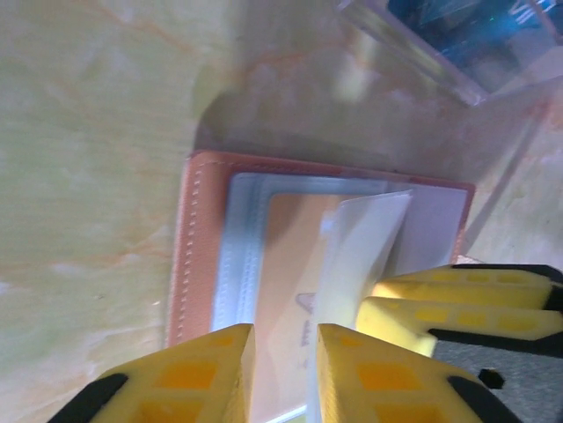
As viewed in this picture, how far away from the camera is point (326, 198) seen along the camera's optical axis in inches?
4.59

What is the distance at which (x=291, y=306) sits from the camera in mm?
120

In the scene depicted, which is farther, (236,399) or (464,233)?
(464,233)

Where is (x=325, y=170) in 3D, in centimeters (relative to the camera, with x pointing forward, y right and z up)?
(12.0, 1.5, 1.4)

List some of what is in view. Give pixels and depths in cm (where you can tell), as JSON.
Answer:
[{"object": "card holder", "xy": [186, 256], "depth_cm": 10.0}, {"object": "yellowish-tan card", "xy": [286, 256], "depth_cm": 11.3}, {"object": "clear tray", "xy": [413, 53]}]

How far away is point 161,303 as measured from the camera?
0.104 meters

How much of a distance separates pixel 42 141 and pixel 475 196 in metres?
0.209

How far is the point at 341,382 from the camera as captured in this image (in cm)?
6.3

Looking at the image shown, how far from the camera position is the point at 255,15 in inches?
3.86

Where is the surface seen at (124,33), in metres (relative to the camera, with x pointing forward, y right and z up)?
(0.081, -0.037, 0.042)

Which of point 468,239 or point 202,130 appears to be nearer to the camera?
point 202,130

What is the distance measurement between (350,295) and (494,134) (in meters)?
0.137

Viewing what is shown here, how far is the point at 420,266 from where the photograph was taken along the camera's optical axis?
6.56 inches

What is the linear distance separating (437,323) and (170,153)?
0.094 metres

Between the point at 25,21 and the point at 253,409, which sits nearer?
the point at 25,21

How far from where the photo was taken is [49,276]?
0.085m

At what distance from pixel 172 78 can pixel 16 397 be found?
0.298 ft

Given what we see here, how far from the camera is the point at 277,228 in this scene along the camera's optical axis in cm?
10.8
